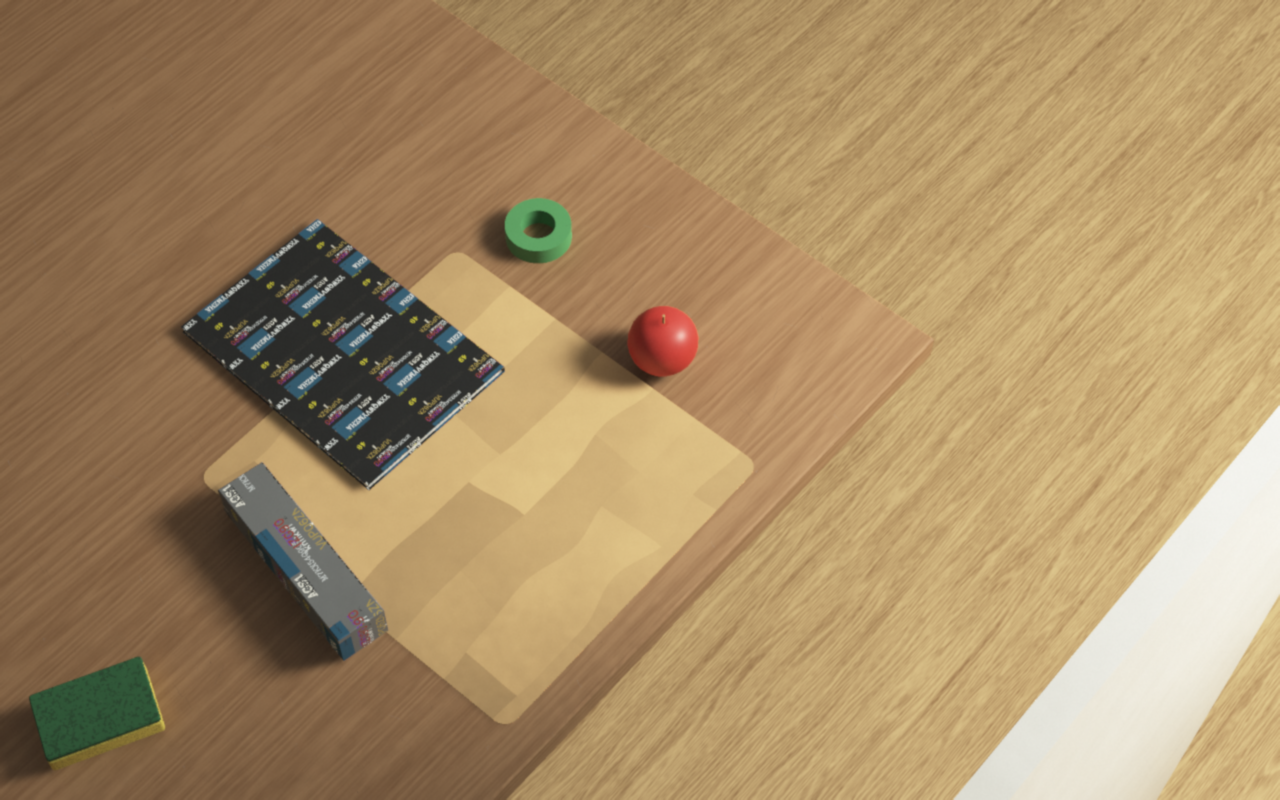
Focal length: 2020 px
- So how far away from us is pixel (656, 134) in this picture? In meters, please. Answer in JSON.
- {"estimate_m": 3.02}
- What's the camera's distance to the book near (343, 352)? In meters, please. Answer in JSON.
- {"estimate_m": 1.78}
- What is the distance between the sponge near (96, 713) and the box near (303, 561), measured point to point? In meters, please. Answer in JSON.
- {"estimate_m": 0.20}
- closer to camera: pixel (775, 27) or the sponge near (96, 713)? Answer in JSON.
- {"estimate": "sponge near (96, 713)"}
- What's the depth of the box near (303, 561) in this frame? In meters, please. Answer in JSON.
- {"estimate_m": 1.63}
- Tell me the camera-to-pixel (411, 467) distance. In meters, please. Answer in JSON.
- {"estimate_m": 1.73}
